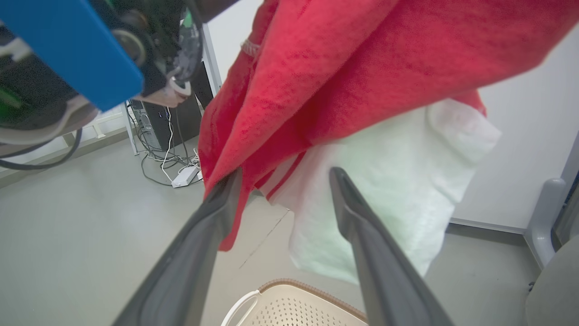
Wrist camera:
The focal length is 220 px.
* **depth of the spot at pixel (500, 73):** 68 millimeters
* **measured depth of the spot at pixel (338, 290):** 603 millimeters
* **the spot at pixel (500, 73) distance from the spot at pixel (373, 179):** 61 millimeters
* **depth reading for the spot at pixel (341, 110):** 94 millimeters
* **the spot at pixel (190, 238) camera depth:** 67 millimeters
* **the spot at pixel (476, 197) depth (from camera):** 608 millimeters
